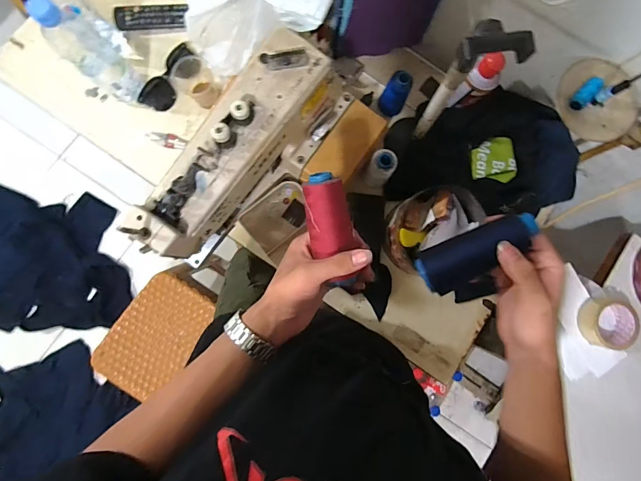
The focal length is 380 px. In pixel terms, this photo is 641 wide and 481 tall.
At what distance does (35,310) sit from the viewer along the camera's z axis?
1.342 metres

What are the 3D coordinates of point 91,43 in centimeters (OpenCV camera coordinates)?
(-37.0, -32.3, 64.1)

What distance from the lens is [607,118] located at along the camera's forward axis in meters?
0.508

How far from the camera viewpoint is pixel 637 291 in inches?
27.57

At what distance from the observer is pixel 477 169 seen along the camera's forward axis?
65.9 cm

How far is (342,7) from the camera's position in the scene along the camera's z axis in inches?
23.38

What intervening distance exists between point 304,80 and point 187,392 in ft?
1.237

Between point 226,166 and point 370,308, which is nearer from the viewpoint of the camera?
point 226,166

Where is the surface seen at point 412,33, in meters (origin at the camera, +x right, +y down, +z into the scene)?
(0.177, -0.397, 0.693)

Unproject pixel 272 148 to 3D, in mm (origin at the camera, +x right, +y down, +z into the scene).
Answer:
(-61, -124, 505)

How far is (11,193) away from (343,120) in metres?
1.396

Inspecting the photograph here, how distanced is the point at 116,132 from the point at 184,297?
41.8cm

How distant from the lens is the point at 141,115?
769 millimetres

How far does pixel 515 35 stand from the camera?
0.370 meters

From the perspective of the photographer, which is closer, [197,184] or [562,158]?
[197,184]

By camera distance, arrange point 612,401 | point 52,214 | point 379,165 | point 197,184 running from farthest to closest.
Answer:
point 52,214 > point 612,401 > point 379,165 > point 197,184

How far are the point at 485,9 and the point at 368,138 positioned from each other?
0.281 metres

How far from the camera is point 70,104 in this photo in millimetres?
738

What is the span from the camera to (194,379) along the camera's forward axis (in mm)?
387

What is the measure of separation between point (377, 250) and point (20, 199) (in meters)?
1.365

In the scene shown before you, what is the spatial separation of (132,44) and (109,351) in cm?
69.1

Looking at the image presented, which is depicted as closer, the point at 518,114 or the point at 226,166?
the point at 226,166

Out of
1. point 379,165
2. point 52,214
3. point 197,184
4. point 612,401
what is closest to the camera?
point 197,184
